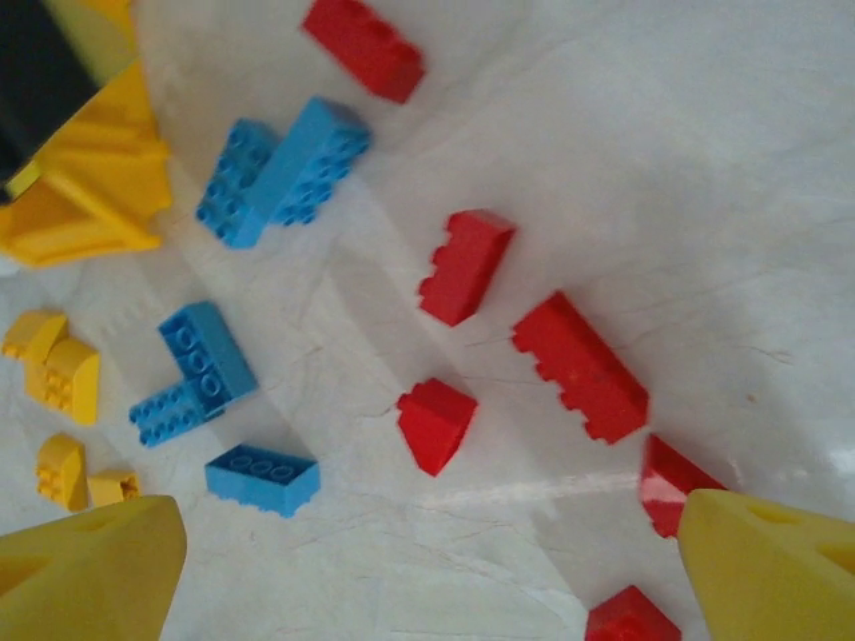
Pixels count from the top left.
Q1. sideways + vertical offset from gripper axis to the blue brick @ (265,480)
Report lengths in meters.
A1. left 0.093 meters and down 0.145 meters

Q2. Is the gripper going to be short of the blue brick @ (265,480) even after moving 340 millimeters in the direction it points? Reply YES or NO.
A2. NO

